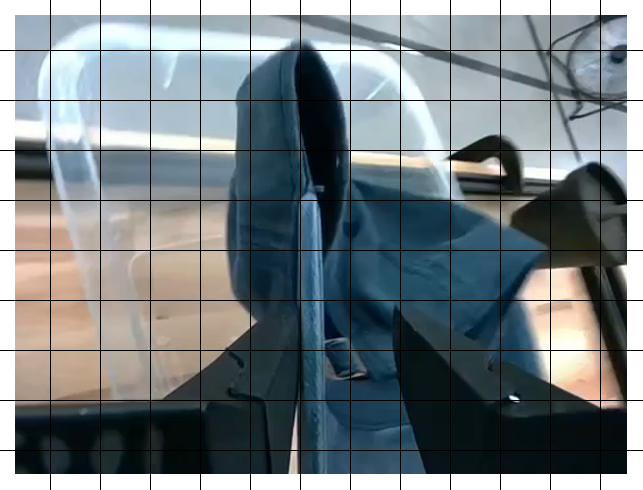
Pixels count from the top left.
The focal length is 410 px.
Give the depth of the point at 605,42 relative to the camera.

Around 2.743m.

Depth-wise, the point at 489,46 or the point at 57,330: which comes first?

The point at 57,330.

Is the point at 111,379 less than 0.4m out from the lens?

Yes.

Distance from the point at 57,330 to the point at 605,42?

Around 3.513m.

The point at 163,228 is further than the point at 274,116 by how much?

Around 0.184m.

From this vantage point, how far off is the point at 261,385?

Around 0.063m.

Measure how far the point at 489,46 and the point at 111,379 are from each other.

Around 2.890m.

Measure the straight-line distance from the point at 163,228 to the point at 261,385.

Around 0.255m.

